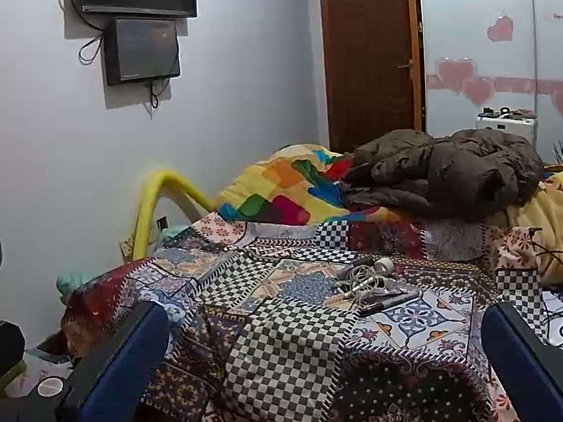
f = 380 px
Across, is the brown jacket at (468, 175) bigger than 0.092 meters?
Yes

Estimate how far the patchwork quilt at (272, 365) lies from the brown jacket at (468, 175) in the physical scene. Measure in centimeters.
I get 57.0 centimeters.

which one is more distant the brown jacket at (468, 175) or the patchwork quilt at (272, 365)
The brown jacket is more distant.

